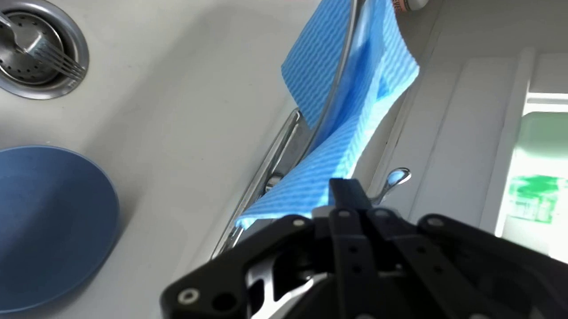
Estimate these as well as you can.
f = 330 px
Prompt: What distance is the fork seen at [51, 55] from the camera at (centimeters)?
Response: 38.7 cm

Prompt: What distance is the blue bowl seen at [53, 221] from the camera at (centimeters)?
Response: 39.0 cm

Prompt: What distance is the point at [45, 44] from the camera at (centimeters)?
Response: 38.1 cm

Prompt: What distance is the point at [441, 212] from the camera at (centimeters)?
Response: 42.8 cm

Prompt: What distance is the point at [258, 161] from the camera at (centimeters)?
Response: 42.9 cm

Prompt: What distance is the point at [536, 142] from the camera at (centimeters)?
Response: 41.5 cm

